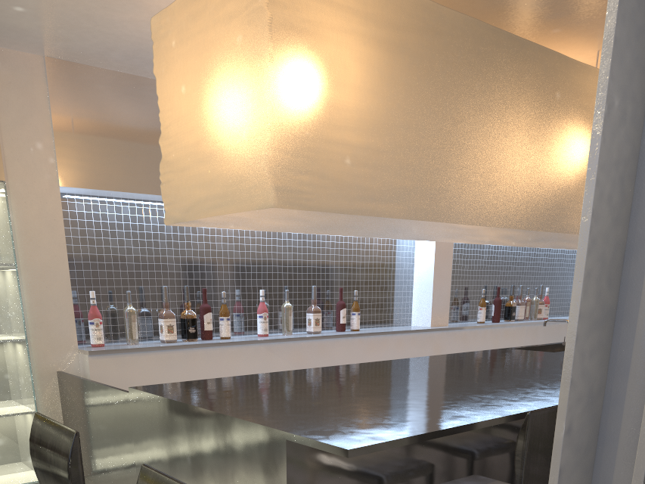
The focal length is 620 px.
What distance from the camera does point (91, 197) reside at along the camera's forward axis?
7.29 feet

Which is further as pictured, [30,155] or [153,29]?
[30,155]

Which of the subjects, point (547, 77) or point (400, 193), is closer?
point (400, 193)

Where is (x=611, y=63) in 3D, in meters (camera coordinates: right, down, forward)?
(0.23, -0.13, 0.60)

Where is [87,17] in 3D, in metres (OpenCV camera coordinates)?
(-0.57, -0.50, 1.80)

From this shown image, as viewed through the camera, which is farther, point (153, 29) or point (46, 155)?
point (46, 155)

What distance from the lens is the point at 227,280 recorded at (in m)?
2.53

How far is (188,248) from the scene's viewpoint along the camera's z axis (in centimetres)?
244

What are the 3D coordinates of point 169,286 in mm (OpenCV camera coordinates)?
(-559, 154, 2369)

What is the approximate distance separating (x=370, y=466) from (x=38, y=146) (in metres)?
1.42

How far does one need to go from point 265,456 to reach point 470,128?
0.94 metres

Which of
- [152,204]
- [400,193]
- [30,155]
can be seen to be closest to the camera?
[400,193]

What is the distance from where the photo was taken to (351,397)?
138 centimetres

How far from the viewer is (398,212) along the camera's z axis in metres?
1.49

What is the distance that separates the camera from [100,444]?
5.59 ft

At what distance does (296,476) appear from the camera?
40.8 inches

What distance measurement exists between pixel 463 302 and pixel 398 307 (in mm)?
499

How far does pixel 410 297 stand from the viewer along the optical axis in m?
3.20

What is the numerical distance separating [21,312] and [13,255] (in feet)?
0.53

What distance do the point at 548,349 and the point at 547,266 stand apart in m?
1.36

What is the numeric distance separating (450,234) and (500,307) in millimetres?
1332

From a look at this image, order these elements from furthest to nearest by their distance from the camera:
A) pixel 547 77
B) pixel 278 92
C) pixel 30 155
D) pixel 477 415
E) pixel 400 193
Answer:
pixel 30 155
pixel 547 77
pixel 400 193
pixel 278 92
pixel 477 415

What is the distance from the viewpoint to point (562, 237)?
2732mm
